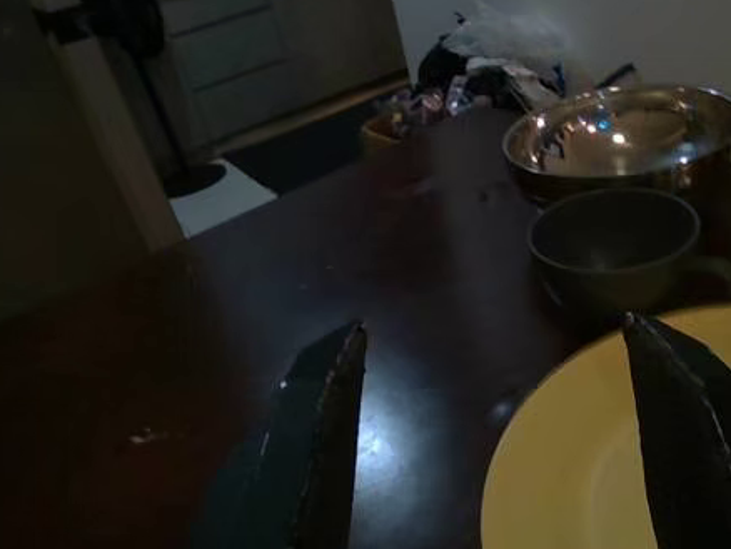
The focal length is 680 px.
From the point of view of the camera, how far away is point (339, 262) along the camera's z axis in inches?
21.53

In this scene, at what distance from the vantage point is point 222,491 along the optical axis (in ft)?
0.250

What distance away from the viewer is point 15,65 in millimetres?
932

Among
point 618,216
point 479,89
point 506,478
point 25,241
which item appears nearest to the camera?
point 506,478

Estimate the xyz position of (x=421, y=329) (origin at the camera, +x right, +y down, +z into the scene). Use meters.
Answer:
(0.037, 0.034, 0.433)

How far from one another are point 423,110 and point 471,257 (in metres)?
1.192

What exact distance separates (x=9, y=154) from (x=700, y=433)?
1.030 meters

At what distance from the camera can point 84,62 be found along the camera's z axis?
96.2 centimetres

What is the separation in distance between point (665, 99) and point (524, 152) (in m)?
0.119

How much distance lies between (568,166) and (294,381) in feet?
1.609

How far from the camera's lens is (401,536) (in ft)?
0.970

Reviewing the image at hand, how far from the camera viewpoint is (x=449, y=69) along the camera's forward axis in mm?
1589

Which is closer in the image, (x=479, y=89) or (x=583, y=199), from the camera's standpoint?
(x=583, y=199)

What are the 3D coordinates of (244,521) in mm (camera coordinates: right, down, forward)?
(-12, 25, 71)

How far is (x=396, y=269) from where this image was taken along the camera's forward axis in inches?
20.12

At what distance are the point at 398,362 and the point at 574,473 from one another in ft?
0.459

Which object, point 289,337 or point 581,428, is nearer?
point 581,428

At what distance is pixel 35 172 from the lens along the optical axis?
3.183 feet

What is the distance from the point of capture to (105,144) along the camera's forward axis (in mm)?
995

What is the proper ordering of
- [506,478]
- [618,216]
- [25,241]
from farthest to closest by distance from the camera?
[25,241]
[618,216]
[506,478]

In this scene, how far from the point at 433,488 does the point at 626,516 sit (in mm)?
86

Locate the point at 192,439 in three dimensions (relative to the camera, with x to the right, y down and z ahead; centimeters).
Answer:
(-9.7, 9.3, 40.1)
